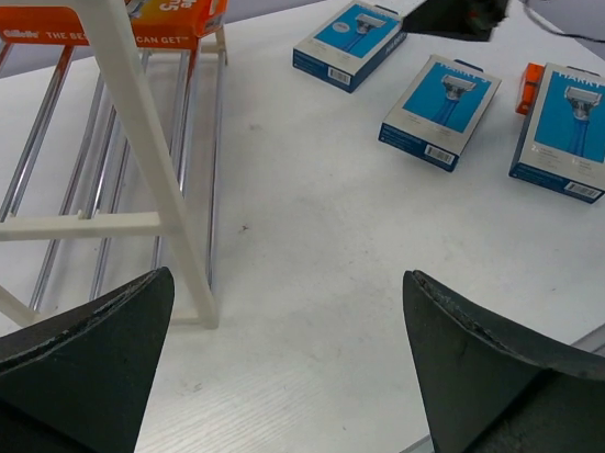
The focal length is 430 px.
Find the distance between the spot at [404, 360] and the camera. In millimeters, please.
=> Somewhere near 436 mm.
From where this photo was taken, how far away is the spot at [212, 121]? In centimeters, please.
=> Approximately 61.4 cm.
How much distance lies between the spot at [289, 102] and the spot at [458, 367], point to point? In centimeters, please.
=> Roughly 59.2 cm.
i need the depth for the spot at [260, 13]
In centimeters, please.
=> Around 77.2 cm.
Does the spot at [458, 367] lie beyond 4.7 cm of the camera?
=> Yes.
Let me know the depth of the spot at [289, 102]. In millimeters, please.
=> The spot at [289, 102] sits about 645 mm away.
